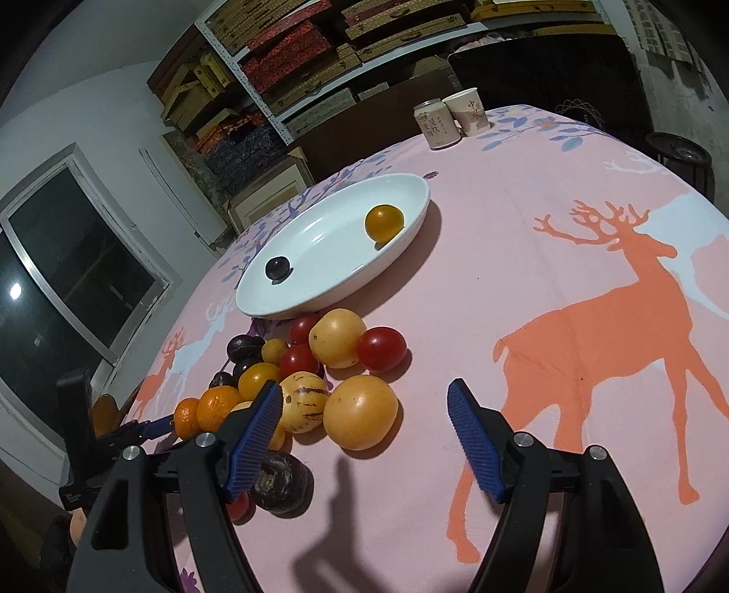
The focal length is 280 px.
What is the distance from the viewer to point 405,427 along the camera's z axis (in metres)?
0.145

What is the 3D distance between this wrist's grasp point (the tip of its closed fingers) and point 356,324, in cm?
6.2

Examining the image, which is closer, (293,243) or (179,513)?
(179,513)

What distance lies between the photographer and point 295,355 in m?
0.199

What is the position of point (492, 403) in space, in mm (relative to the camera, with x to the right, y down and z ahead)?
(64, 47, 127)

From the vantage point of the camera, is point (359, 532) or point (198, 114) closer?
point (359, 532)

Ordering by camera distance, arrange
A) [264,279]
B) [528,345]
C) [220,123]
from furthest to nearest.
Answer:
[220,123], [264,279], [528,345]

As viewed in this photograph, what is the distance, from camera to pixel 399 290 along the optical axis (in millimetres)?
228

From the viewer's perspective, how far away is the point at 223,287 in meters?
0.485

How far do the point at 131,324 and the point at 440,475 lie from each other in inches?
62.24

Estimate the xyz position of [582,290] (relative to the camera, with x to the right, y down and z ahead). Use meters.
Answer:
(0.133, -0.013, 0.135)

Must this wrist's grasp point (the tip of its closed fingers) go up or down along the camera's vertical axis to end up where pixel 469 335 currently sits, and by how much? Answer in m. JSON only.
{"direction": "up", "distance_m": 0.022}

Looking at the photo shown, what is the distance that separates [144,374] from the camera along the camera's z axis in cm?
104.5

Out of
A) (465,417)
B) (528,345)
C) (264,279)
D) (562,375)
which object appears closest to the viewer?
(465,417)

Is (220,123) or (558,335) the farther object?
(220,123)

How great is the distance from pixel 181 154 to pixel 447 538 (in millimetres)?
2021

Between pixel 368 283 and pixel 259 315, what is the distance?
0.103 m

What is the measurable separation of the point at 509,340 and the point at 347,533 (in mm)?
139

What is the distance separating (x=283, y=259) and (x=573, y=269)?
306mm

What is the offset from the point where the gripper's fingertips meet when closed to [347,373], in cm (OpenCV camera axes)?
(-1.4, 0.8, 6.5)

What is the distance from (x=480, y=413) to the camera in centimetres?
8.5

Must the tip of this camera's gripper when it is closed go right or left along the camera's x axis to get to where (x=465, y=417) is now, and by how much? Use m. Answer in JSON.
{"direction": "right", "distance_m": 0.035}

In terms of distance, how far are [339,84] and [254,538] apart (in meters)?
1.514

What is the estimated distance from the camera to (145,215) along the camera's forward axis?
1120mm

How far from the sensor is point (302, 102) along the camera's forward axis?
109.7 cm

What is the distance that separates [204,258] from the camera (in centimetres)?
145.6

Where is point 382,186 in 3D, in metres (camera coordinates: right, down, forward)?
(0.022, -0.169, 0.354)
